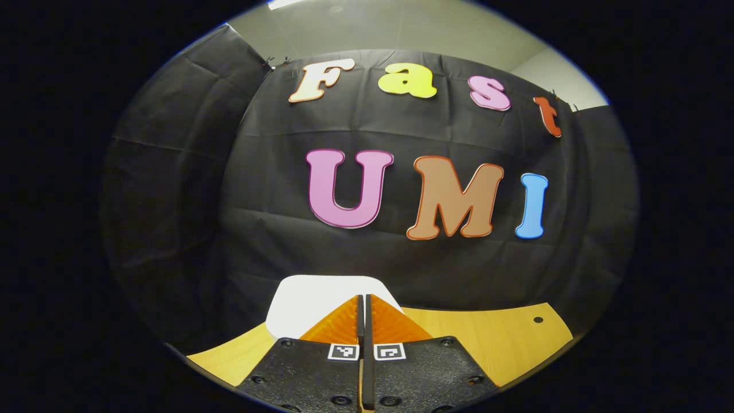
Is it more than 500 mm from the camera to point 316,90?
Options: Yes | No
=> Yes
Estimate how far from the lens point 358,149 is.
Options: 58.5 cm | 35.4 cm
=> 58.5 cm
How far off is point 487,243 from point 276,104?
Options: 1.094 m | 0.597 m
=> 1.094 m
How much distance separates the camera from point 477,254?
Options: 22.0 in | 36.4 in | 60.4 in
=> 22.0 in
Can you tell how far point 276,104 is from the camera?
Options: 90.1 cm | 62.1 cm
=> 62.1 cm
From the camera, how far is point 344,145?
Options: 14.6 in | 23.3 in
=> 23.3 in
